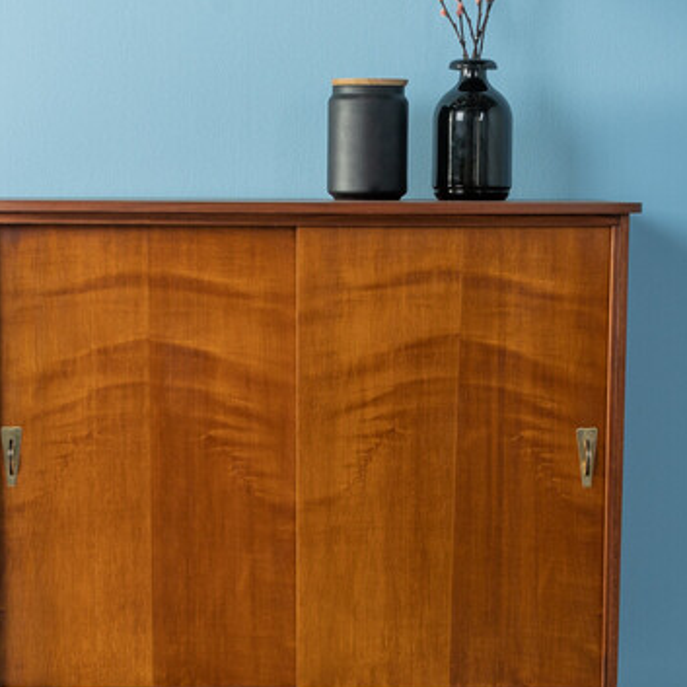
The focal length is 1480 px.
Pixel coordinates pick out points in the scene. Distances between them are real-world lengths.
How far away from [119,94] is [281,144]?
0.30m

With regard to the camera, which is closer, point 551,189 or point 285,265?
point 285,265

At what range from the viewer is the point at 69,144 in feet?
8.62

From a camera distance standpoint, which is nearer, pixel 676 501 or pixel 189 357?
pixel 189 357

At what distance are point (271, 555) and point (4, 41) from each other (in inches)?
40.6

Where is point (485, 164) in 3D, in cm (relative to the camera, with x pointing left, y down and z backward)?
(-23, -29, -245)

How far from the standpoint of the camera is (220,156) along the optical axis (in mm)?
2643

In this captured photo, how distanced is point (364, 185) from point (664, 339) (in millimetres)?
662

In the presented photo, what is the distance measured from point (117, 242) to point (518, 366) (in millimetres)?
647

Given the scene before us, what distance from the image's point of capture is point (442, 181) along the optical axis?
2.47m

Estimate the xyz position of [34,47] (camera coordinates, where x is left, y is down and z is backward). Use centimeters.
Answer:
(54, -52, -261)

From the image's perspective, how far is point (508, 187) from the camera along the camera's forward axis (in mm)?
2474

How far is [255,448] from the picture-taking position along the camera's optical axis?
2300 mm

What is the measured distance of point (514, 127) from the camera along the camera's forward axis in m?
2.68

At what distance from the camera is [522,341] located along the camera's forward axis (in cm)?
230

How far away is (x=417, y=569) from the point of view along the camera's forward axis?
7.63ft

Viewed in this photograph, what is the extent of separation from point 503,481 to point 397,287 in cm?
35

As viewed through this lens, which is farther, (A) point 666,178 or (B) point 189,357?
(A) point 666,178

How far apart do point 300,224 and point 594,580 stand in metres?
0.73

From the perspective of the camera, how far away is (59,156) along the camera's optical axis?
2626 millimetres

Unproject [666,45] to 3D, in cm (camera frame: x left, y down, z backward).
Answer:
(-58, -53, -268)
